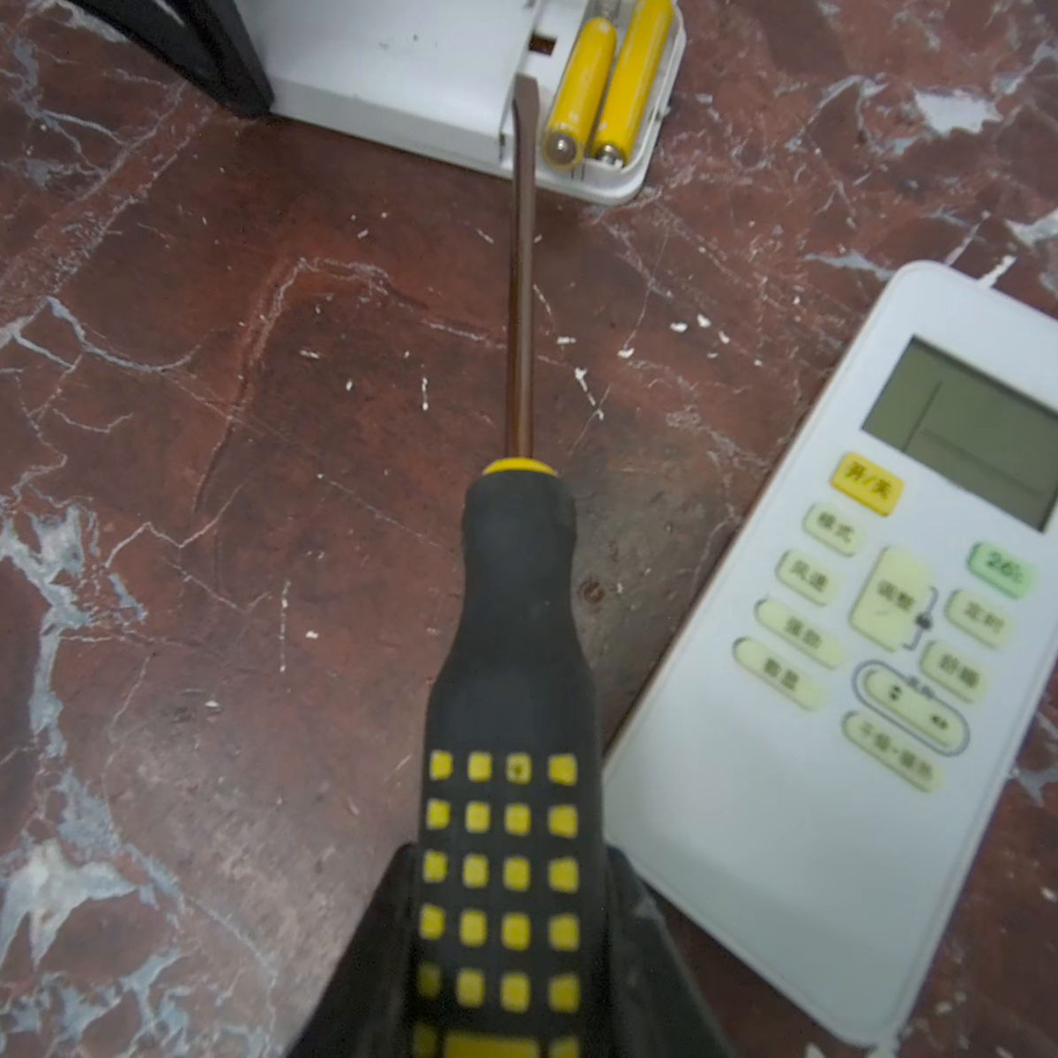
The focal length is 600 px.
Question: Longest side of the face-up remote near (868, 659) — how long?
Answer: 0.132 meters

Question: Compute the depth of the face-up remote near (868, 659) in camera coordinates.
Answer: 0.104 meters

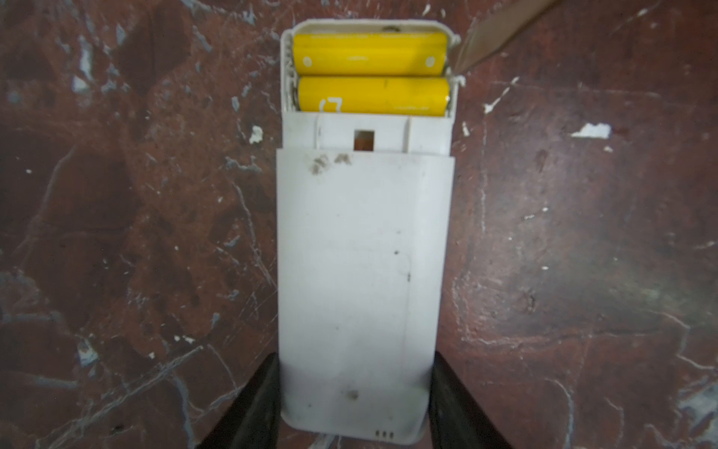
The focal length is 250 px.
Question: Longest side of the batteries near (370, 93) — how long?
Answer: 0.043 meters

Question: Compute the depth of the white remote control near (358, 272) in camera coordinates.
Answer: 0.076 meters

